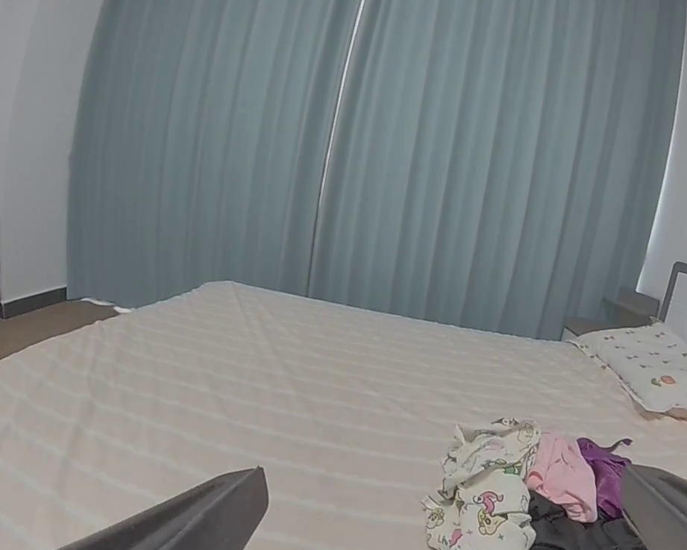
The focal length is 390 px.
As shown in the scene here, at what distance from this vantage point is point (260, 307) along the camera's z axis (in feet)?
4.78

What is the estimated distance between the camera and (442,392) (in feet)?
3.09

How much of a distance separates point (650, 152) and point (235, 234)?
221.1cm

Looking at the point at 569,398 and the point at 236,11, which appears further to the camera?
the point at 236,11

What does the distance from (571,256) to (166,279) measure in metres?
2.20

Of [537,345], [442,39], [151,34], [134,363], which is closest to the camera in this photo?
[134,363]

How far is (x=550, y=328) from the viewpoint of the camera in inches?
71.02

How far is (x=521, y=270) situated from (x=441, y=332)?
65.4cm

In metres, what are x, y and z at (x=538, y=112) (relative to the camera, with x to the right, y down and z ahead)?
(0.904, -0.804, 1.626)

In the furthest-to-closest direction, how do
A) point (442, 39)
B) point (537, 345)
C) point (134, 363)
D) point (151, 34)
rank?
point (151, 34) → point (442, 39) → point (537, 345) → point (134, 363)

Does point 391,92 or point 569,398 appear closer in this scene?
point 569,398

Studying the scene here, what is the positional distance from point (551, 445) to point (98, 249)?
258.4cm

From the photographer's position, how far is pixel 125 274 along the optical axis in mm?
2262

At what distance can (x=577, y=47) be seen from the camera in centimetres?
152.1

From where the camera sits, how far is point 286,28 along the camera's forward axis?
5.962 ft

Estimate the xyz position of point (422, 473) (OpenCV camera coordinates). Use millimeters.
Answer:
(126, 349, 622)

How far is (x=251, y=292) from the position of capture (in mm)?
1626

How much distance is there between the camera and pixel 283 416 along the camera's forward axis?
0.77 m

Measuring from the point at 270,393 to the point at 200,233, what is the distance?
1.48m

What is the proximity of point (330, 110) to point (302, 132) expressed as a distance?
0.18 meters

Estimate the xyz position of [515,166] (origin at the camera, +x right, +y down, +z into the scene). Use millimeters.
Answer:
(807, -535, 1695)

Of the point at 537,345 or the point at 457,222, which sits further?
the point at 457,222

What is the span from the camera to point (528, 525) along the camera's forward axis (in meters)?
0.44
